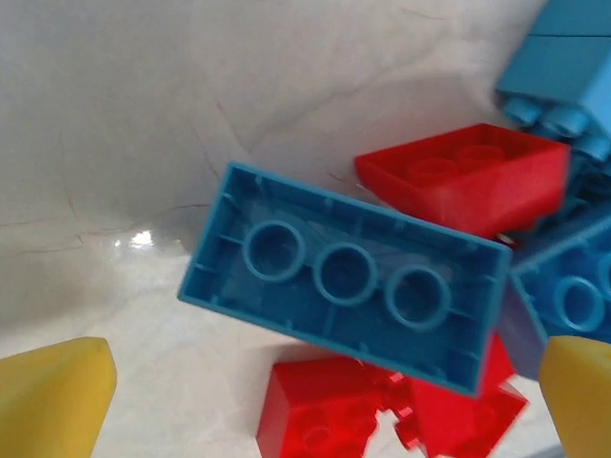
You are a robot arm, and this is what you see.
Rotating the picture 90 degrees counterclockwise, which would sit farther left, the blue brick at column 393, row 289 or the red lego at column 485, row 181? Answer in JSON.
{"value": "the red lego"}
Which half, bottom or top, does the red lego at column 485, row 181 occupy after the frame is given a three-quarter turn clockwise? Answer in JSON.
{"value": "top"}
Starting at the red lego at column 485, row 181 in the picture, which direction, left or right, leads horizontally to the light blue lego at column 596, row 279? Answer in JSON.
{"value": "right"}
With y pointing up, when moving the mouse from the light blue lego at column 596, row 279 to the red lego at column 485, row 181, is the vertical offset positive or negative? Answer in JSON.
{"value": "positive"}
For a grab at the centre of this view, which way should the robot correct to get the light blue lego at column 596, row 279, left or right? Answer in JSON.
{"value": "right"}
